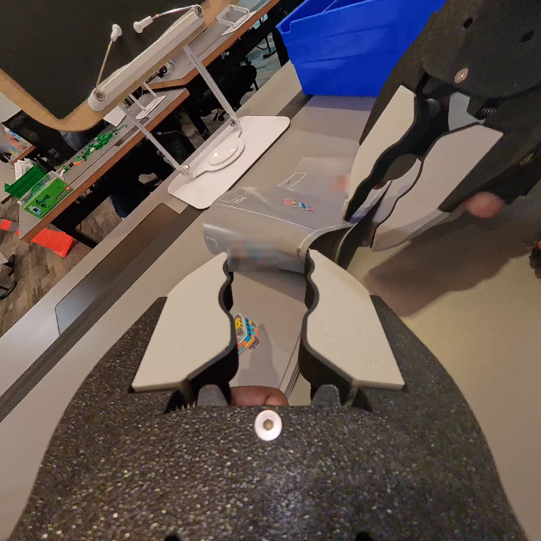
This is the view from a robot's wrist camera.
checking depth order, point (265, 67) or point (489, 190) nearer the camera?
point (489, 190)
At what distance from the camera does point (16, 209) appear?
approximately 490.0 cm
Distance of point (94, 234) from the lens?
approximately 262.0 cm
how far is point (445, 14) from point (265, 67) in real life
approximately 384.6 cm
